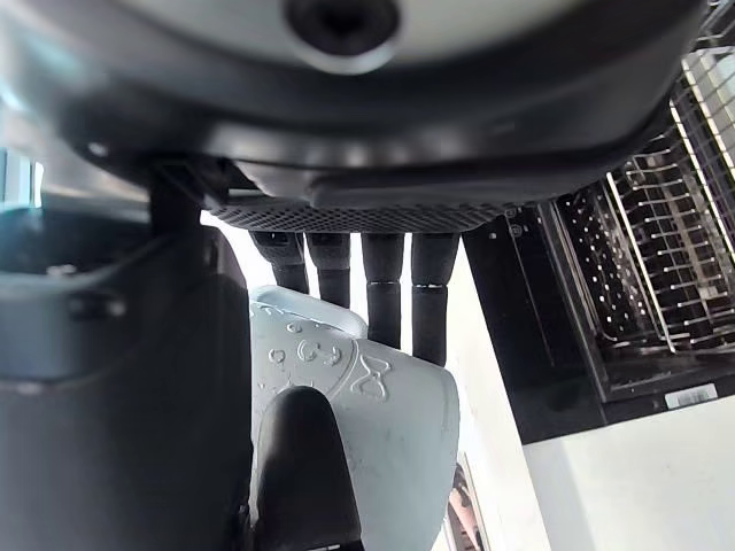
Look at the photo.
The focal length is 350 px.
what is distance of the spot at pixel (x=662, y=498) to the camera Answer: Depth: 31.0 cm.
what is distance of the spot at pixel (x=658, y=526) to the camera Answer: Depth: 30.4 cm.
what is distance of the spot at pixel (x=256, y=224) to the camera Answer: Depth: 8.8 cm.
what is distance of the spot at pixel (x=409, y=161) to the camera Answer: Depth: 5.5 cm.
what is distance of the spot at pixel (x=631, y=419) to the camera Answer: Depth: 32.4 cm.
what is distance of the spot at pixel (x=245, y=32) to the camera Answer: Depth: 3.9 cm.
